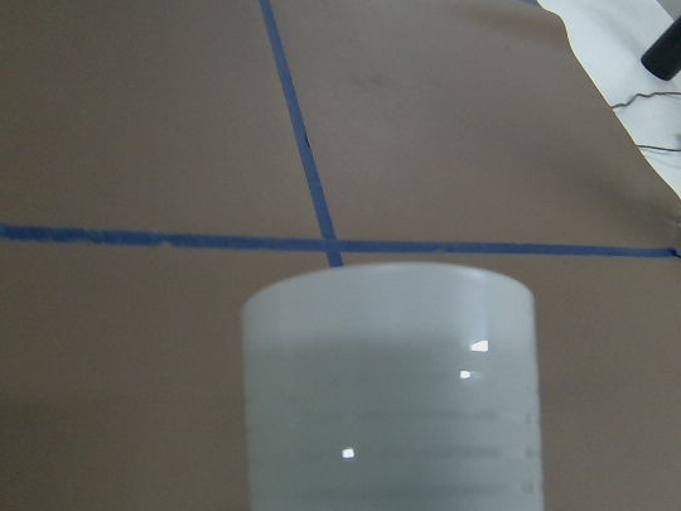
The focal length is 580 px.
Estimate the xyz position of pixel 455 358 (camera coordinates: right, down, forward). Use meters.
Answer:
(0.021, 0.019, 0.107)

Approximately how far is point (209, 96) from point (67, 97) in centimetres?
9.3

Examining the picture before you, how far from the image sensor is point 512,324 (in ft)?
0.38

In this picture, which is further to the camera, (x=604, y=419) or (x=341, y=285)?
(x=604, y=419)

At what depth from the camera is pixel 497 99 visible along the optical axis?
567mm

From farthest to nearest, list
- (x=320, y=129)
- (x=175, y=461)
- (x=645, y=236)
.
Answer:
(x=645, y=236), (x=320, y=129), (x=175, y=461)

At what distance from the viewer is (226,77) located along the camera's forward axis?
428 millimetres

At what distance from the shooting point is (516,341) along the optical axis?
4.52 inches

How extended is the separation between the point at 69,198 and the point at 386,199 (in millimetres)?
207

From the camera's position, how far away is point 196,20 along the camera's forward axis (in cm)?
45.3

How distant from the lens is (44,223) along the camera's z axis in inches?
11.95

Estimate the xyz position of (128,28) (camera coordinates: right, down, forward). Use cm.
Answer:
(-15.2, -16.2, 41.7)

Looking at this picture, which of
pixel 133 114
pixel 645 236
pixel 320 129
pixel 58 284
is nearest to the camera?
pixel 58 284

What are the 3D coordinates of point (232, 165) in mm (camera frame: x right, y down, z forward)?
(-70, -58, 379)

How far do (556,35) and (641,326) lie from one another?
422 mm

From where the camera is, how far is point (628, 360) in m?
0.42

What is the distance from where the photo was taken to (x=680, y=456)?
1.270 ft

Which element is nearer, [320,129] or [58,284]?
[58,284]

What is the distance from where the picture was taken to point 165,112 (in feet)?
1.26

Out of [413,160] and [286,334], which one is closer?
[286,334]

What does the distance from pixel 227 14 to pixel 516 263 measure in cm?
30.3

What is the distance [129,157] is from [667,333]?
416 mm

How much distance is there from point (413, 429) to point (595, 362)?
0.35 meters
